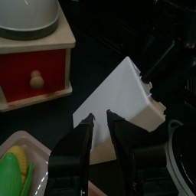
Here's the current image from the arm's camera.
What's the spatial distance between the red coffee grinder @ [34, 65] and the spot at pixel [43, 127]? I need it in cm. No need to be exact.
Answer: 9 cm or so.
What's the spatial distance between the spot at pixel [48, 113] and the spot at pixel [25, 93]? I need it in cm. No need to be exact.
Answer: 5 cm or so.
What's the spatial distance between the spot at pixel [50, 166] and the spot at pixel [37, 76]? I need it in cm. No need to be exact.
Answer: 18 cm or so.
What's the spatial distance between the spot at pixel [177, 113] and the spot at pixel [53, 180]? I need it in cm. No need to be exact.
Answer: 38 cm or so.
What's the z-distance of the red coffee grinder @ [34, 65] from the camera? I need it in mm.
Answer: Maybe 216 mm.
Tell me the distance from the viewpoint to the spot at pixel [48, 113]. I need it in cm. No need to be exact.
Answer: Roughly 26 cm.
